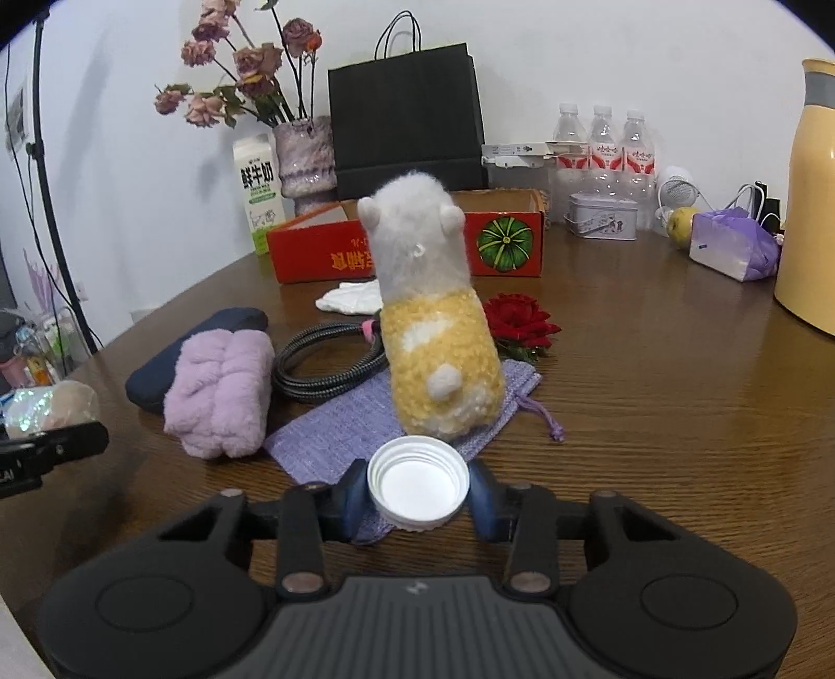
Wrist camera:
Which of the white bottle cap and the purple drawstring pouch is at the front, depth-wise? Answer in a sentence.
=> Pretty sure it's the white bottle cap.
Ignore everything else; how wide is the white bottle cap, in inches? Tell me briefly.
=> 1.5 inches wide.
